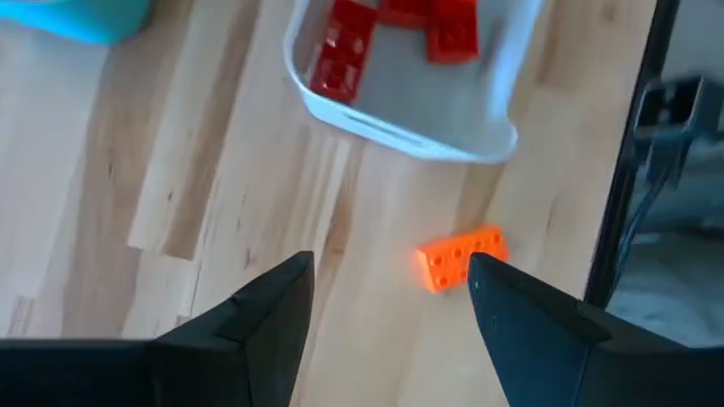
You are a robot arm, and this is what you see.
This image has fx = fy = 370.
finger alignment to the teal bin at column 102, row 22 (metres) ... left 0.152 / up 0.082
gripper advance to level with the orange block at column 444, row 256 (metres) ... 0.154
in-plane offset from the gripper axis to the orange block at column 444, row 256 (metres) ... right 0.050 / down 0.075
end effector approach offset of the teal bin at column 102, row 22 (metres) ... 0.121
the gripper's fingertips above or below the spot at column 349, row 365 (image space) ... above
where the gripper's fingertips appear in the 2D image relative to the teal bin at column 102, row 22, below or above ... below
